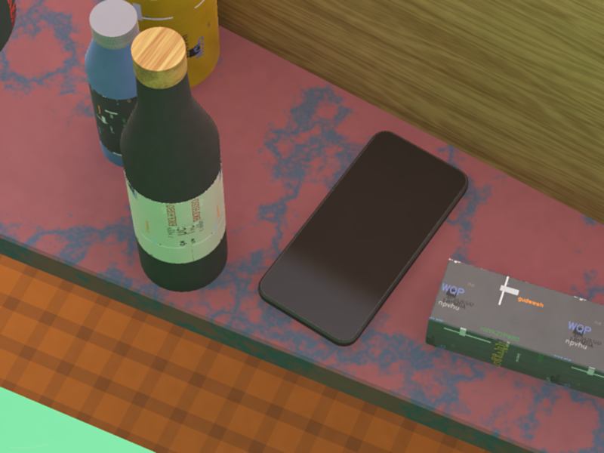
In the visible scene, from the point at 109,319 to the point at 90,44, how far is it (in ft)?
2.694

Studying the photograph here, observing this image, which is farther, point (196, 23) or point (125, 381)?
point (125, 381)

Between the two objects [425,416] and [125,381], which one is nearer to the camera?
[425,416]

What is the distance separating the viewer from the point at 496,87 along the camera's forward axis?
3.355 feet

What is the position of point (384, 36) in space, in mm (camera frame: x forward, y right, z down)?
(1050, 55, -127)

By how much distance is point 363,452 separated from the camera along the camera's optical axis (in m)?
1.713

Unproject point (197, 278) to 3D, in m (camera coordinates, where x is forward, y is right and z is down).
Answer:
(1.036, -0.069, 0.035)

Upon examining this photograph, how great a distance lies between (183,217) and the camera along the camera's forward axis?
965 millimetres

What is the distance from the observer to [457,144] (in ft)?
3.614

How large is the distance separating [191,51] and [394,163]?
6.35 inches

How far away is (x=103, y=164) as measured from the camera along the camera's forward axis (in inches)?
43.23

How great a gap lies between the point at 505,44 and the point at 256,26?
22.2 centimetres

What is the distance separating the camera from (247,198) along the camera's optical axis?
3.560 feet

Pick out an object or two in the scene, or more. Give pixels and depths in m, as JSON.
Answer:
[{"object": "phone", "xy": [363, 238], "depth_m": 1.060}]

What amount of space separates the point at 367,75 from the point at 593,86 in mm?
190

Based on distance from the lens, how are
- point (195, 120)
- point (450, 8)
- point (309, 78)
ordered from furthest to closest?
point (309, 78), point (450, 8), point (195, 120)

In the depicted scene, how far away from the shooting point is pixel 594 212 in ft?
3.511

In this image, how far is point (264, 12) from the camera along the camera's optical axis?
3.646 ft
